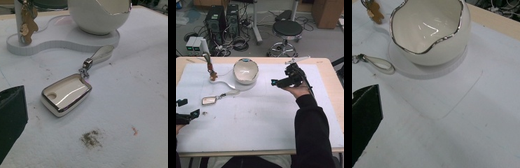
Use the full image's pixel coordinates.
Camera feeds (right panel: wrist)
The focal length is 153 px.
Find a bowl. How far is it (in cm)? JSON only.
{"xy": [430, 29], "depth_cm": 30.6}
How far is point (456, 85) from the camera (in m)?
0.267
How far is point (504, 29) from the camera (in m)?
0.353
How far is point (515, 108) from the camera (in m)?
0.234
